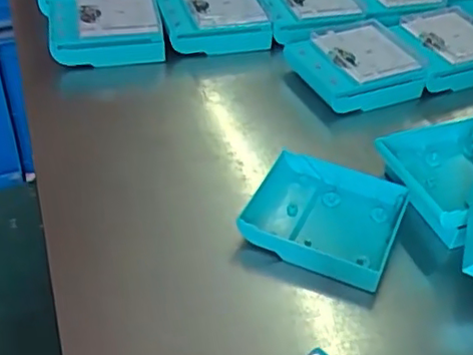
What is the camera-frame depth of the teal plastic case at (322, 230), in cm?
50.3
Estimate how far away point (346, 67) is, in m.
0.636
